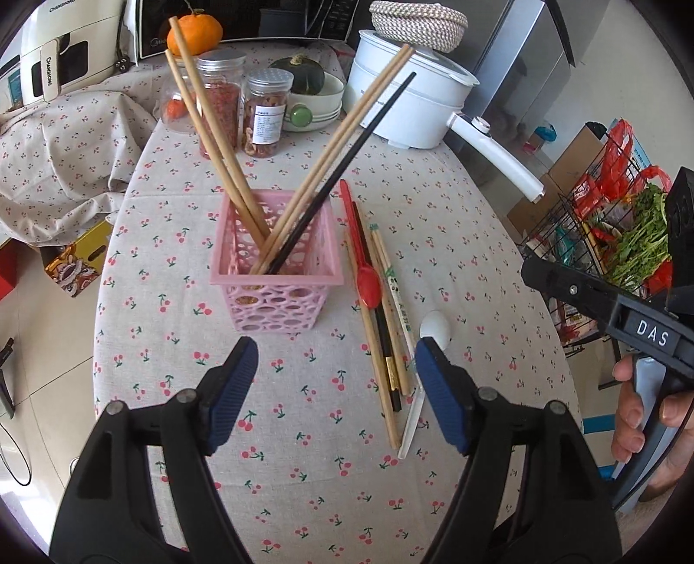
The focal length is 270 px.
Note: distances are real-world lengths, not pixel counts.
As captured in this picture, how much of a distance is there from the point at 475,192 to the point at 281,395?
0.468 metres

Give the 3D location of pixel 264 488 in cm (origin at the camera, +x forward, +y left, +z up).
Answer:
(15.7, 6.3, -16.5)

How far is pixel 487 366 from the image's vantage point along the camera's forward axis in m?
0.269

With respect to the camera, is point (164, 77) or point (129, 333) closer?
point (129, 333)

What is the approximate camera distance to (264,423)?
0.611 ft

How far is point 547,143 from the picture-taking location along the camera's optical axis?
1734 millimetres

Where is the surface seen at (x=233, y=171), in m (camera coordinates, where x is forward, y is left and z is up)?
(0.148, 0.071, 0.069)

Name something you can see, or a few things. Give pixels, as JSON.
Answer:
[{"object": "orange", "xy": [195, 34]}]

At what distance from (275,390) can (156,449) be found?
0.121 m

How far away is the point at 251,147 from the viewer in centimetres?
31.5

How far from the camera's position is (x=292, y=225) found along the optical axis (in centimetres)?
17.8

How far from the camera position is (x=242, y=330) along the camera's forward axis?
8.30 inches

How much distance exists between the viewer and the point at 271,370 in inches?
8.29

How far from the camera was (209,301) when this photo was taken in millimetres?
221

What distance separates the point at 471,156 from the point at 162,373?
85.1cm

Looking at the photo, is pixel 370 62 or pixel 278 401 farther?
pixel 370 62

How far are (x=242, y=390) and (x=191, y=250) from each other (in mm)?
201

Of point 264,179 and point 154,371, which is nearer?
point 154,371
